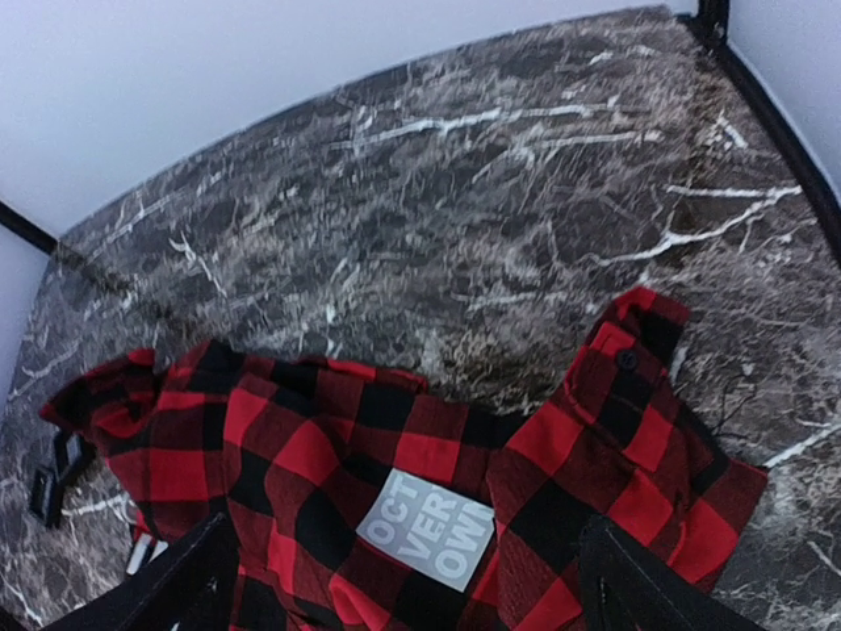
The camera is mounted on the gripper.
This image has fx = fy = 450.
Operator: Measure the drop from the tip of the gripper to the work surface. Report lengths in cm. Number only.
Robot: 17.2
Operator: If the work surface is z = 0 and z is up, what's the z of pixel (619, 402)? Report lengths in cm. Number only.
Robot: 5.6
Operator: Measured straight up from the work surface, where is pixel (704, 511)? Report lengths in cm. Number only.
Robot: 2.6
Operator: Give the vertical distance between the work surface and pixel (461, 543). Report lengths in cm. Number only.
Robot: 1.8
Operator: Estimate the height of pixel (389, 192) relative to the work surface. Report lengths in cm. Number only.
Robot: 0.0
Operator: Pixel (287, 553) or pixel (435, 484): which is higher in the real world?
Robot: pixel (287, 553)
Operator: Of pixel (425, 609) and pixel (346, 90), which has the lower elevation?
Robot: pixel (346, 90)
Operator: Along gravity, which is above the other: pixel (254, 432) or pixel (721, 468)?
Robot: pixel (254, 432)
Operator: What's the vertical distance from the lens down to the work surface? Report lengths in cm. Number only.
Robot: 27.2
